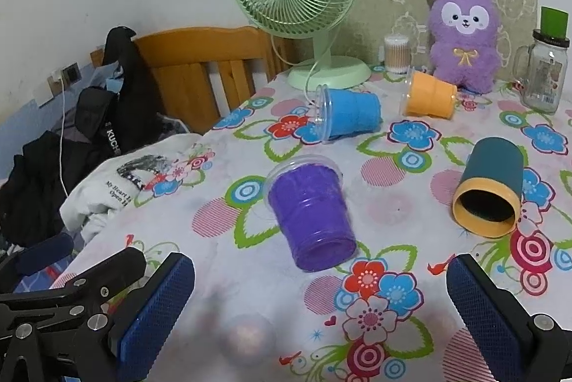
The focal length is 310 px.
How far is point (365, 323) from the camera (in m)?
0.21
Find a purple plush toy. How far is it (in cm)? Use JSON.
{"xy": [463, 16], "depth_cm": 46.1}
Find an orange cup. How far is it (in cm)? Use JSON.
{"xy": [425, 97], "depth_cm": 41.7}
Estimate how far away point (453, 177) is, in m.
0.33
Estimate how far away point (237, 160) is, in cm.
40.8
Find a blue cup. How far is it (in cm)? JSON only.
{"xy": [345, 113], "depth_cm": 38.9}
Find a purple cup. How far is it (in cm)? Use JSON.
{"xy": [323, 246], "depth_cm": 23.6}
